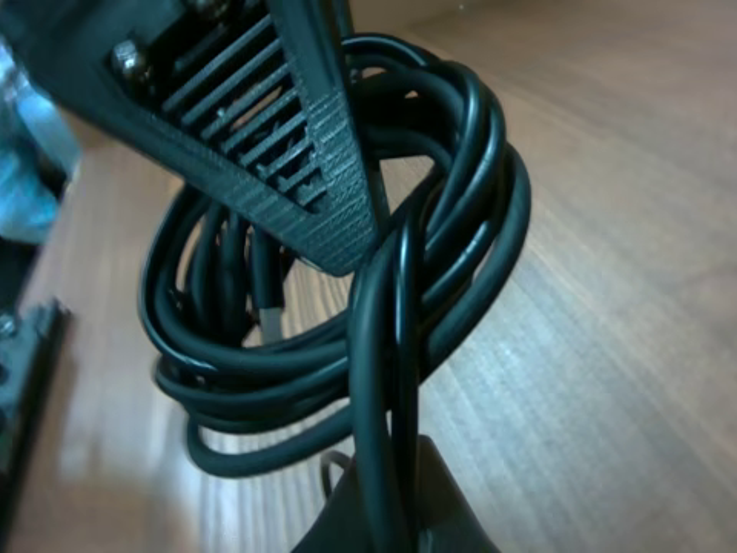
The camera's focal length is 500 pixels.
Of the spot at pixel (571, 389) and the spot at pixel (396, 397), the camera is closer to the spot at pixel (396, 397).
When the spot at pixel (657, 240) and the spot at pixel (495, 68) are compared by camera distance, the farther is the spot at pixel (495, 68).
As the crow flies, the spot at pixel (601, 263) to the spot at pixel (495, 68) is 34 cm.
Of the two, the spot at pixel (251, 105) and the spot at pixel (601, 263), the one nearest the camera is the spot at pixel (251, 105).
In the real scene, the spot at pixel (657, 240) and the spot at pixel (396, 397) are separated by 29 cm, point to point.
From the lens, the spot at pixel (165, 140) is about 11 cm away.
The direct distance between the spot at pixel (571, 389) and the spot at pixel (251, 105) works out to 22 cm.
